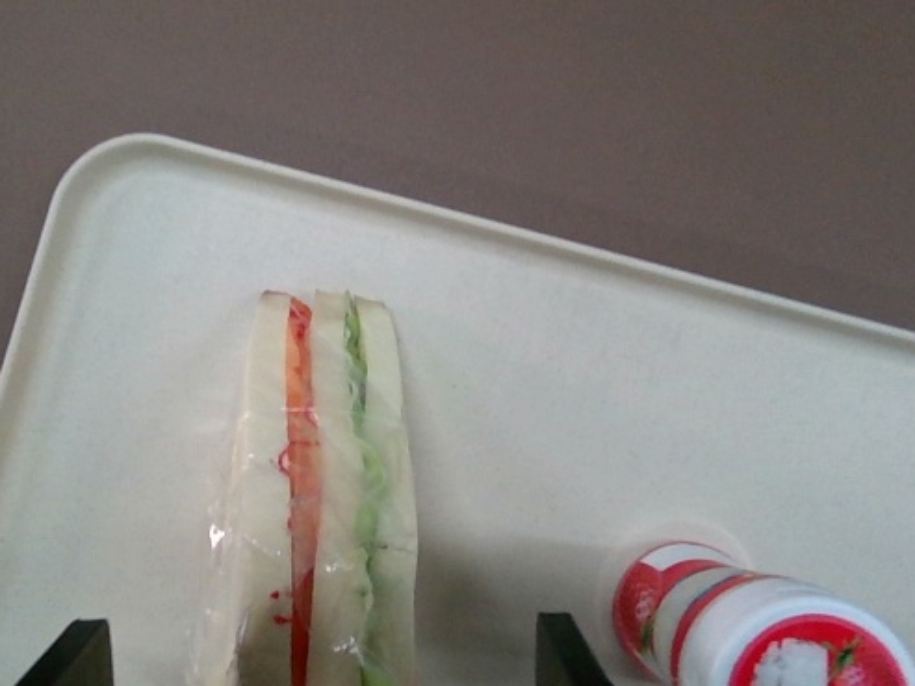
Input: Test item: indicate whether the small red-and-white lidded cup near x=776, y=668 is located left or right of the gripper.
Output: Right.
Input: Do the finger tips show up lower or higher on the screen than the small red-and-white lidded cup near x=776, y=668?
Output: Higher.
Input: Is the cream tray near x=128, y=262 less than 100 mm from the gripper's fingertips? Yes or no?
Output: No.
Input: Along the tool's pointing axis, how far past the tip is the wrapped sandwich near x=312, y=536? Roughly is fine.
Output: 0.01 m.
